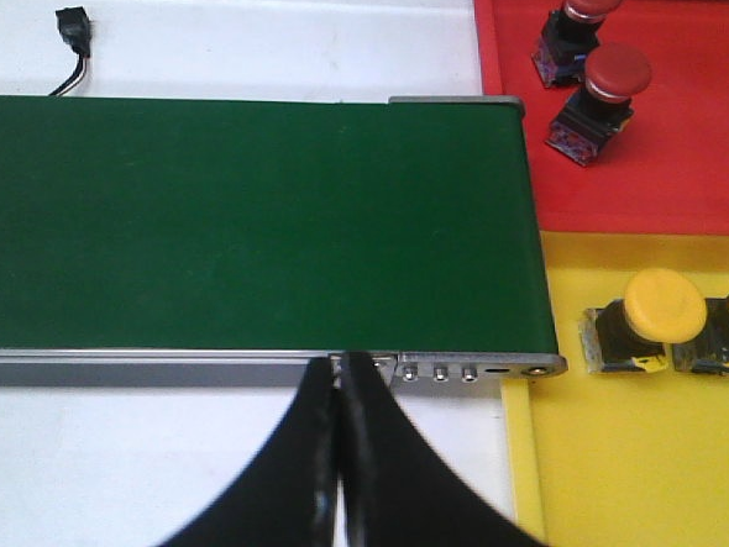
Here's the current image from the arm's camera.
Input: Suppose another picture is butted against this photo's left edge. Is the yellow push button at (664, 303) nearer that shared border than the opposite edge?
Options: no | yes
Output: no
Input: Sorting detections by x descending, would the yellow plastic tray at (633, 459) come after or before an object sitting exactly at the image centre?
Options: before | after
Output: before
Input: Which half of the photo should I crop off to keep the glossy green conveyor belt at (215, 225), right or left?
Options: left | right
Output: right
Input: To pan the camera from the yellow push button at (664, 303) toward the glossy green conveyor belt at (215, 225), which way should it turn, left or right?
Options: left | right
Output: left
Input: To put the yellow plastic tray at (633, 459) dead centre, is aiming the camera a bit more to the right the correct fix?
Options: yes | no
Output: yes
